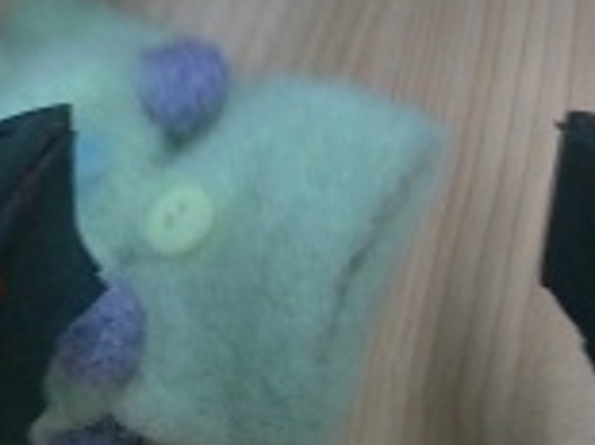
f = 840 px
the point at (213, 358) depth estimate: 0.127 m
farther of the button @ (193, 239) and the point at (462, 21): The point at (462, 21)
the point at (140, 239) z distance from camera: 0.130 m
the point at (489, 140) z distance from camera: 0.158 m
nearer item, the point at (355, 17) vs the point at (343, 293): The point at (343, 293)
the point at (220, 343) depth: 0.128 m
